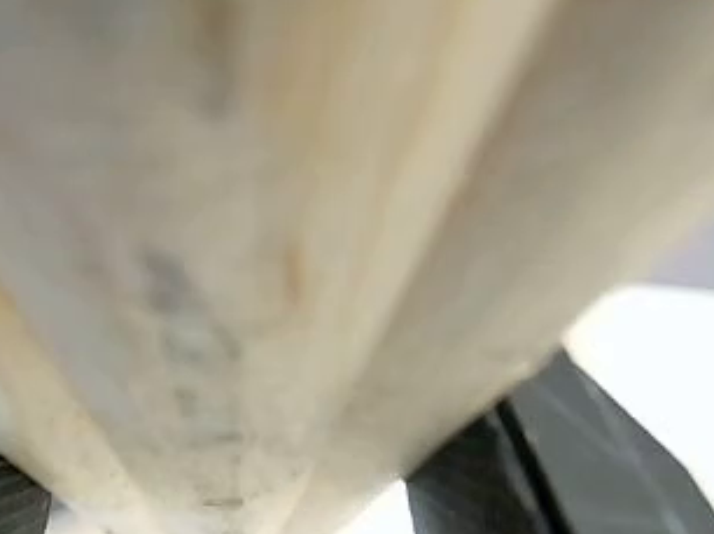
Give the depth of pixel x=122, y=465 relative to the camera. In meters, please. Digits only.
0.071

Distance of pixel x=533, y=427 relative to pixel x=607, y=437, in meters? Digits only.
0.007

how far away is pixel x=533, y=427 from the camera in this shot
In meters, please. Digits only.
0.067

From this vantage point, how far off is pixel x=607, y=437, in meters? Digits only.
0.068

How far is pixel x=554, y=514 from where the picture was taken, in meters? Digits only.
0.063

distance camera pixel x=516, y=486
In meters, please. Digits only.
0.065

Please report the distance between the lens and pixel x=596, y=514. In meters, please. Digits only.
0.063

